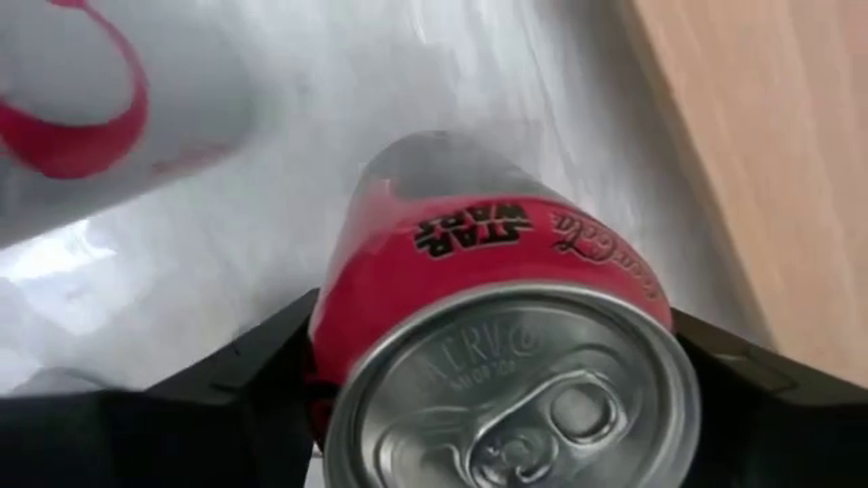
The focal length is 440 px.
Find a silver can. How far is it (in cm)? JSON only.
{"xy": [525, 388], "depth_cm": 6.3}
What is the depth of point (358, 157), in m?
0.189
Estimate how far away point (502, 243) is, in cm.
6.3
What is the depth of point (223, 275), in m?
0.204
